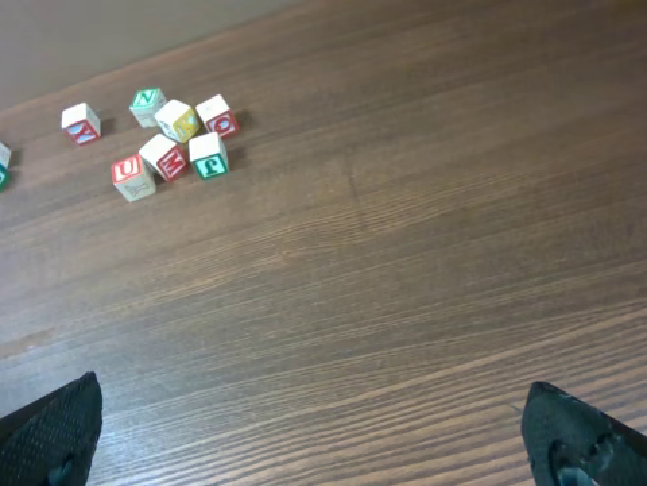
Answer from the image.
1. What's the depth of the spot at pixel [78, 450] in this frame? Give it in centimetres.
It's about 8.5 centimetres away.
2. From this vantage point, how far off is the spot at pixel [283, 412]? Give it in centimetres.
Looks like 30.5 centimetres.
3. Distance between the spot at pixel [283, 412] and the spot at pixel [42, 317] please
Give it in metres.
It's about 0.245 metres.
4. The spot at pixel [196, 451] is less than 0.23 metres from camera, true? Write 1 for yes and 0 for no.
0
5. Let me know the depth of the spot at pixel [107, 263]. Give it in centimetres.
40.4 centimetres.
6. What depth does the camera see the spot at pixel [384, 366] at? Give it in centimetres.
Approximately 30.9 centimetres.
